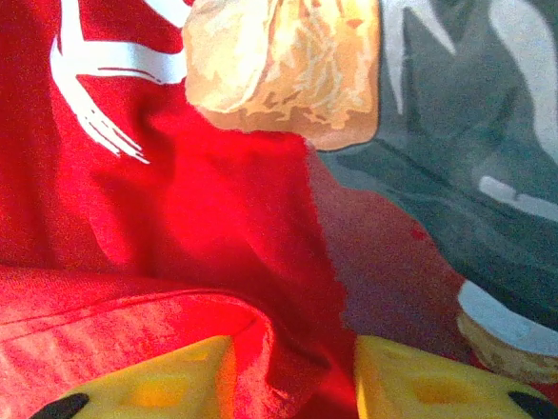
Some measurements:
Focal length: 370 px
**If I'm looking through this camera, how far away is point 440,21 (inches)?**
3.1 inches

**Work out how far point 440,21 is from point 464,260. In inches, please.**
2.2 inches

**How far is point 543,49 from me, looking through this camera (inches)?**
3.0 inches

**How far is point 402,300 from where the picture was taken (inches)?**
3.9 inches

**Say the depth of point 372,321. In inches, please.**
3.9 inches

**Any idea how far point 402,300 is from point 543,49 (inches)?**
2.6 inches

**What's the z-distance of point 464,260 from the camera (inches)?**
3.7 inches

